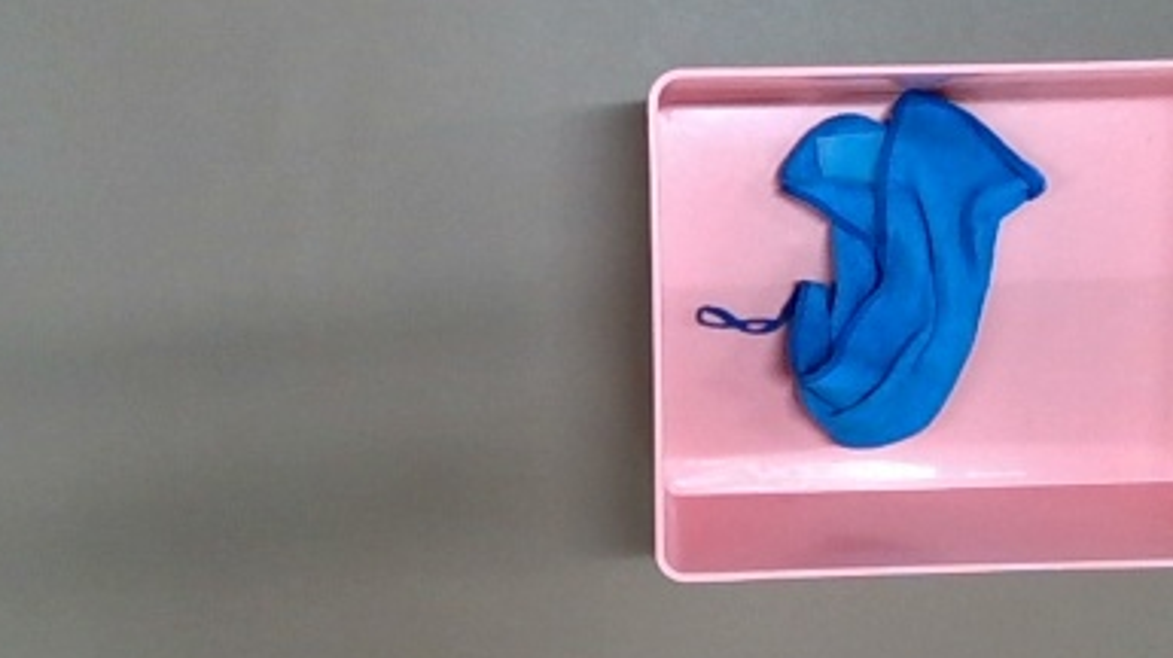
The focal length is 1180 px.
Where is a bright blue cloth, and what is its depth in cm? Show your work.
Pixel: (918, 187)
Edge pixels: (800, 397), (962, 110)
Apparent span = sqrt((962 - 800)^2 + (397 - 110)^2) = 330 px
True span: about 17.2 cm
Distance from the camera = focal length * true span / apparent span = 1180 * 17.2 / 330 = 61.5 cm
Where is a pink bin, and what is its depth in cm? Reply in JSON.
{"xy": [1134, 421], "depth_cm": 65.3}
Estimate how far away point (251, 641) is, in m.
0.676
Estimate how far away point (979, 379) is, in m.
0.649
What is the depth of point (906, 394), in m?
0.619
